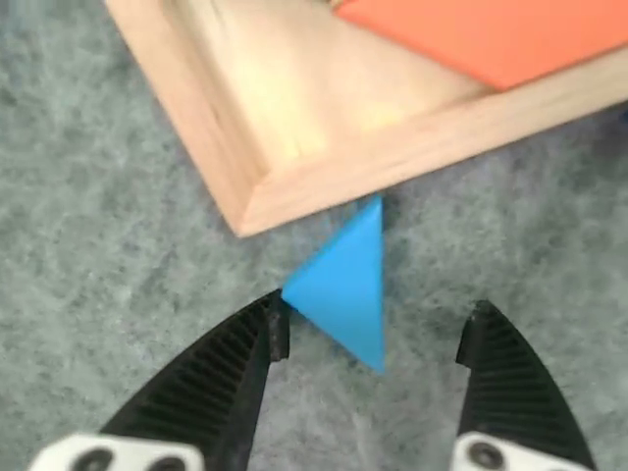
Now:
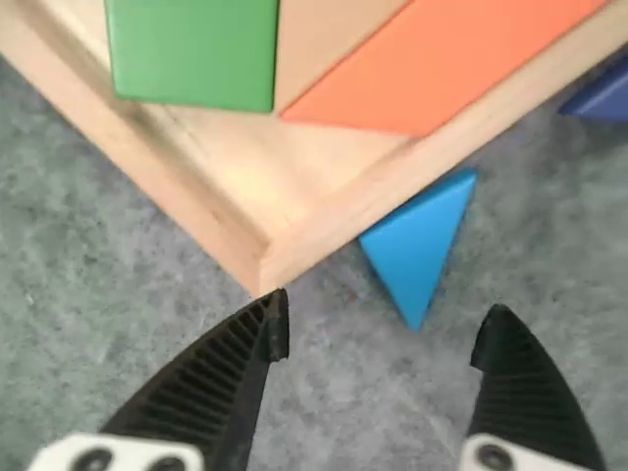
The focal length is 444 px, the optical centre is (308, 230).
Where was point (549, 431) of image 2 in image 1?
on the gripper
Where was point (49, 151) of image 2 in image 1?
out of view
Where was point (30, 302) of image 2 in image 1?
out of view
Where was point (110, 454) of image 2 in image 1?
on the gripper
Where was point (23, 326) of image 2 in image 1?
out of view
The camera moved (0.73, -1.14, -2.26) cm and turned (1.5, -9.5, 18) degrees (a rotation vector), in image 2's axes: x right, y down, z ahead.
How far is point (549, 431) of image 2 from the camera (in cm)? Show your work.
Match in image 1: it moves with the camera, so can't triangulate
Estimated depth ≈ 7.8 cm
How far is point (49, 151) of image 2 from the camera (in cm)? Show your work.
Match in image 1: out of view, so can't triangulate
Estimated depth ≈ 12.3 cm
